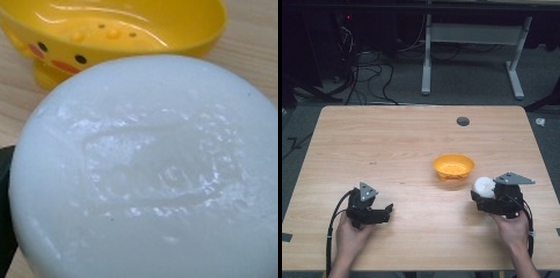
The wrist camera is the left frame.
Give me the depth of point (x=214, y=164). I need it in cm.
7.4
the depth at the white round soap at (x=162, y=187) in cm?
7.2
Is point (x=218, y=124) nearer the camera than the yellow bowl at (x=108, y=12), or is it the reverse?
point (x=218, y=124)
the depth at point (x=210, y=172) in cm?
7.4
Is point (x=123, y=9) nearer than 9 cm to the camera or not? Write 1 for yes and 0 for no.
0
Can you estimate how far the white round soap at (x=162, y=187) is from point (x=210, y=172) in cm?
1.0
